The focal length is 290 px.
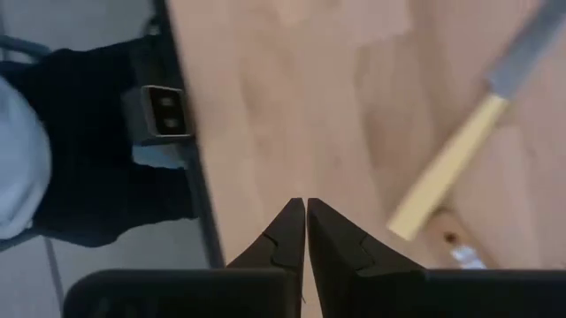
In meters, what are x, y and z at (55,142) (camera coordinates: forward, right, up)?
(0.516, -0.409, 0.032)

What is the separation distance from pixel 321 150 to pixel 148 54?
179 mm

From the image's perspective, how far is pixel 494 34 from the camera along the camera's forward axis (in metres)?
0.180

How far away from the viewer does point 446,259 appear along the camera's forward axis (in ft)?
0.664

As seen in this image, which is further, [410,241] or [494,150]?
[410,241]

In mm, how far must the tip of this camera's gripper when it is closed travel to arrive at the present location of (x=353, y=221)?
130

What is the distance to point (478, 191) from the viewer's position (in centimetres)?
19.3

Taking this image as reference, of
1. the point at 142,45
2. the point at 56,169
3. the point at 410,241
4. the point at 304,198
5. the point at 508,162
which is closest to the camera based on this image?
the point at 508,162

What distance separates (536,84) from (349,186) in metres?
0.133

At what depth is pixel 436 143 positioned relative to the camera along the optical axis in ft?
0.653

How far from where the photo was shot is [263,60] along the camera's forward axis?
24.0cm

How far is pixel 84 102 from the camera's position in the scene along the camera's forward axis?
0.551 meters

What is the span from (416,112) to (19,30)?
2.169 m

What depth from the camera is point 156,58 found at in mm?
263

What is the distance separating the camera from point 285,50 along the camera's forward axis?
232 millimetres

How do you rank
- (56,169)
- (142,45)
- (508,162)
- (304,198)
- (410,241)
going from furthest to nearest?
1. (56,169)
2. (142,45)
3. (304,198)
4. (410,241)
5. (508,162)

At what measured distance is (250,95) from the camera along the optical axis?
248mm

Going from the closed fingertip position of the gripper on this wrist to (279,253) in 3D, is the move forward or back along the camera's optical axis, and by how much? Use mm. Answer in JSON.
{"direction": "back", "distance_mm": 45}

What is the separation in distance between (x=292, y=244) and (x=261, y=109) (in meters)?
0.189

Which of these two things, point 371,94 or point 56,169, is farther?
point 56,169

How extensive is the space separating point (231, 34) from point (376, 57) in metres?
0.124

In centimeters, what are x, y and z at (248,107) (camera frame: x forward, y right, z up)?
(25.0, -2.8, 4.6)

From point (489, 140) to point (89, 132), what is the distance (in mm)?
632

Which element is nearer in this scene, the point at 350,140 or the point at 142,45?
the point at 350,140

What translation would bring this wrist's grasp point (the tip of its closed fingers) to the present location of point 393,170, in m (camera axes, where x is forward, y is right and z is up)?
(0.102, 0.073, 0.011)

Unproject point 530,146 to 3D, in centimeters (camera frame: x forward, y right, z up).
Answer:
(17.9, 15.8, 0.9)

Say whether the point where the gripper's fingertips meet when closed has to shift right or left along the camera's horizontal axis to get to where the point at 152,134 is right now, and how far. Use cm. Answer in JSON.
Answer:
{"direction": "left", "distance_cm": 11.2}
